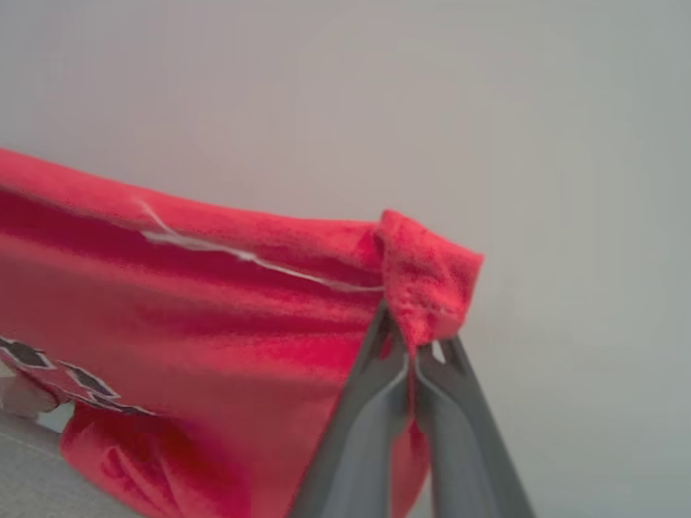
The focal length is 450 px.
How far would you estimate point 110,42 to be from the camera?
0.28m

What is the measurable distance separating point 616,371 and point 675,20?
0.624 ft

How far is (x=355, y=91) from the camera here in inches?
9.10

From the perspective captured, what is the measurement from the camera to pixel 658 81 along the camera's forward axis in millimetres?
175

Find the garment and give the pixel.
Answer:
(178, 319)

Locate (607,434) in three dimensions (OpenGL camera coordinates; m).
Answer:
(0.175, -0.118, -0.281)

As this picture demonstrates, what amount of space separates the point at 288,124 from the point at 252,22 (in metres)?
0.05

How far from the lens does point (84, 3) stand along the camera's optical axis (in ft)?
0.88

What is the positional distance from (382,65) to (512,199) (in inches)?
3.70

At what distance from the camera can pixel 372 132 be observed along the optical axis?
9.39 inches

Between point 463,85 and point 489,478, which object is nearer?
point 489,478

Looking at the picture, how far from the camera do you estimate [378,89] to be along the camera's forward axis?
8.90 inches

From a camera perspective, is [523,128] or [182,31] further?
[182,31]

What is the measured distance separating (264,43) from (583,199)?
0.18m

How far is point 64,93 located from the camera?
1.017 ft

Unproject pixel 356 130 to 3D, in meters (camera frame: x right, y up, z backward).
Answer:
(0.006, 0.069, -0.242)

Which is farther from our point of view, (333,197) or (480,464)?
(333,197)

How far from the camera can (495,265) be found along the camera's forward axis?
25.0 centimetres
